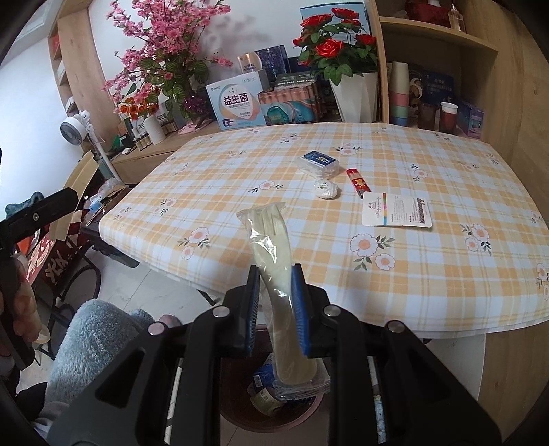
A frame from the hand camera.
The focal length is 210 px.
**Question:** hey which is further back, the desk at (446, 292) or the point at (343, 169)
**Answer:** The point at (343, 169)

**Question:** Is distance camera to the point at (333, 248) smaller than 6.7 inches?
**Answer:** No

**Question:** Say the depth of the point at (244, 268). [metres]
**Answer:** 0.283 metres

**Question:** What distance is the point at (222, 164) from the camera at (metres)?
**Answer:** 0.545 metres

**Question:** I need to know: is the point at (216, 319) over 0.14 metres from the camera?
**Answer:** No

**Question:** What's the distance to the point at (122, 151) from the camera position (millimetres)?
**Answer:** 1433 millimetres

